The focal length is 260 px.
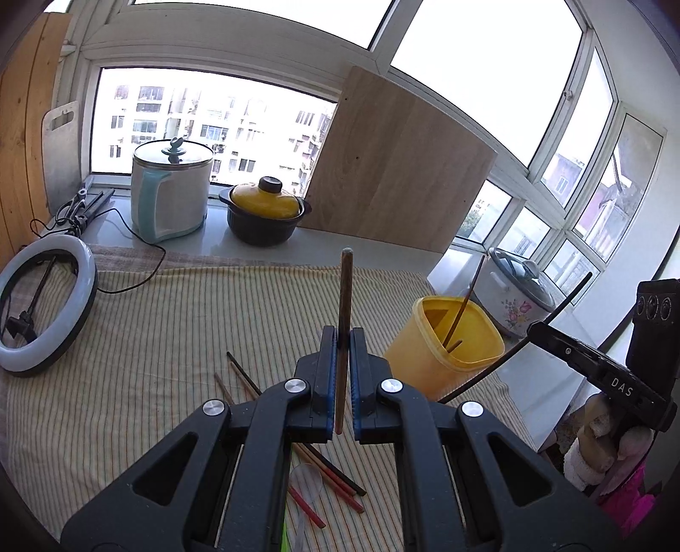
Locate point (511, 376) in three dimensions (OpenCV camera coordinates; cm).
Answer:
(41.1, 25.8, 49.2)

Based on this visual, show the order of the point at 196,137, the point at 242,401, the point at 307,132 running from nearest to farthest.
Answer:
the point at 242,401 < the point at 196,137 < the point at 307,132

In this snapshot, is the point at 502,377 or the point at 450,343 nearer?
the point at 450,343

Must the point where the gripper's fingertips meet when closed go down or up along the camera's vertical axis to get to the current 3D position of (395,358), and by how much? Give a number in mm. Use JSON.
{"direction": "down", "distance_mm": 84}

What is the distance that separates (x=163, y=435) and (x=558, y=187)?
1.827 m

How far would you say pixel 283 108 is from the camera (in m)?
0.533

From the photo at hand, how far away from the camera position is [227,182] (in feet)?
1.995

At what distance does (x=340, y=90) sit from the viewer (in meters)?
0.479

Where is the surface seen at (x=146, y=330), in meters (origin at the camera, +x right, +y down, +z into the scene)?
(-0.255, 0.081, 0.269)

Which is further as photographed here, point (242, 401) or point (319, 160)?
point (319, 160)

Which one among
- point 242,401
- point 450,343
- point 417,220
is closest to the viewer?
point 242,401

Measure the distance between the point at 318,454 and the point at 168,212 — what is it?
0.426 metres

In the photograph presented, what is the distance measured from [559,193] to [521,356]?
1.187 meters

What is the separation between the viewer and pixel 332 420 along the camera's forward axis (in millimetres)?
71

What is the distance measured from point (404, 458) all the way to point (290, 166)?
684mm

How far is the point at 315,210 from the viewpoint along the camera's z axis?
62.4 cm

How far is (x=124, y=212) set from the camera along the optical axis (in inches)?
15.98

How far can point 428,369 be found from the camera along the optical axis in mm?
275

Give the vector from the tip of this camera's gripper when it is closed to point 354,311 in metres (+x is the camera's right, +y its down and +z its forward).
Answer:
(0.026, 0.042, 0.337)

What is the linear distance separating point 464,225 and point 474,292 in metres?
0.466

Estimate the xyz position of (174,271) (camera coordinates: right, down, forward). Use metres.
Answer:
(-0.265, 0.003, 0.359)

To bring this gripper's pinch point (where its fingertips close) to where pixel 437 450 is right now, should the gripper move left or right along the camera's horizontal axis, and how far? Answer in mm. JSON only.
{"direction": "right", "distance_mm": 24}

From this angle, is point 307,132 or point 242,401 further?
point 307,132

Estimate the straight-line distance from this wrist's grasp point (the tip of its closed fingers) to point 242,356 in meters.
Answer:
0.236

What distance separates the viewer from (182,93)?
0.414m

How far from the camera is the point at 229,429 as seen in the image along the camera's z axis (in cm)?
6.3

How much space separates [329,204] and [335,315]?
0.984 ft
